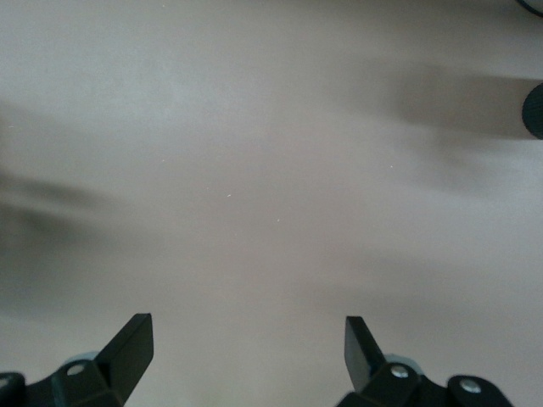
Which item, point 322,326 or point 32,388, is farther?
point 322,326

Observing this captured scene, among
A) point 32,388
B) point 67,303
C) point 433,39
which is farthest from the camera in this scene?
point 67,303

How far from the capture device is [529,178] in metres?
0.55

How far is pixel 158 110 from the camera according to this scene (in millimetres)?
565

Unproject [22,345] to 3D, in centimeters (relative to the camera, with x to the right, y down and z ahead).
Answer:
(-49.2, 27.6, 63.7)

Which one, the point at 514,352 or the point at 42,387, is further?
the point at 514,352

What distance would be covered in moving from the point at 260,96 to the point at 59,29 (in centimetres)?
36.0

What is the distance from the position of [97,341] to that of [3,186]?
1.105 feet

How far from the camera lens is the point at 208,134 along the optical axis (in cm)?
56.7

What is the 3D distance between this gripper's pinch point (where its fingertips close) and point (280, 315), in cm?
46.6

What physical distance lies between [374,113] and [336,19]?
0.538ft

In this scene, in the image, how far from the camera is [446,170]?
1.832 feet

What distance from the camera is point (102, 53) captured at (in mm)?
556

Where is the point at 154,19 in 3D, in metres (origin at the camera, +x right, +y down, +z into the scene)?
(-0.199, -0.310, 0.545)

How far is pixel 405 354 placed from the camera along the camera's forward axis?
605 mm

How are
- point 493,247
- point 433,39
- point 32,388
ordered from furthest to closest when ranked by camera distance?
1. point 493,247
2. point 433,39
3. point 32,388

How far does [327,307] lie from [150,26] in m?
0.58

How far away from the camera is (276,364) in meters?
0.62

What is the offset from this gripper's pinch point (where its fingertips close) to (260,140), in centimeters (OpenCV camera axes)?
(-1.3, -17.1, 40.1)

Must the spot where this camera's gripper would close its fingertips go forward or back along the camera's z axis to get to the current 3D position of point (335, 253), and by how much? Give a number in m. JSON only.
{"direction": "forward", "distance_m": 0.422}

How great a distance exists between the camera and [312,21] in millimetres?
535

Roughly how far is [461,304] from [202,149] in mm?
540

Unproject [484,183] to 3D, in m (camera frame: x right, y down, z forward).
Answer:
(0.362, -0.036, 0.558)

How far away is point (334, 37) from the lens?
1.763 ft

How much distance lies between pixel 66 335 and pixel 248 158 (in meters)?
0.49

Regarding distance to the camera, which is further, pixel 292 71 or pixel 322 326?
pixel 322 326

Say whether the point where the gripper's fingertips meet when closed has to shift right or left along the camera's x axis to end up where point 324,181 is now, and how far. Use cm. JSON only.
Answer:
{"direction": "right", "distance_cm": 9.9}
